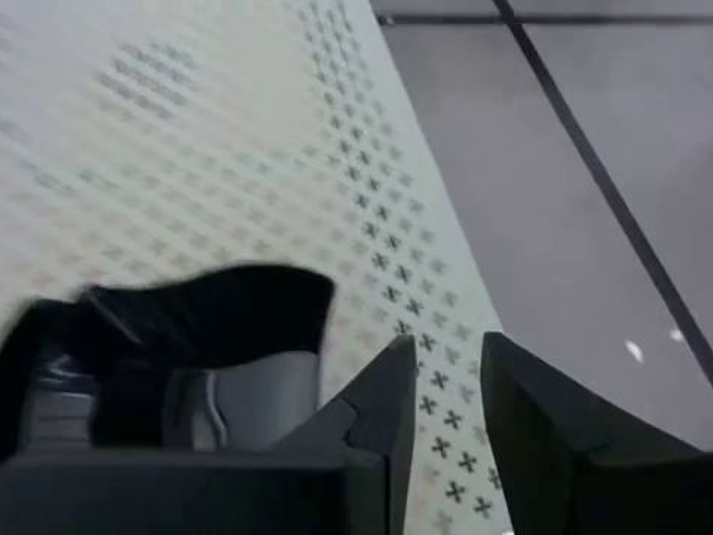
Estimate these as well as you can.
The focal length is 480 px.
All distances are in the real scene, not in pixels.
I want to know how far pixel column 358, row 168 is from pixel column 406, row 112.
5 centimeters
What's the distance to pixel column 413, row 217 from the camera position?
22 centimeters
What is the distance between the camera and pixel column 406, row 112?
25 centimeters
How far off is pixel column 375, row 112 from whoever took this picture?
25 centimeters
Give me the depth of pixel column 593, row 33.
201 centimeters
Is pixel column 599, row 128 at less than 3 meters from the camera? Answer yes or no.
Yes
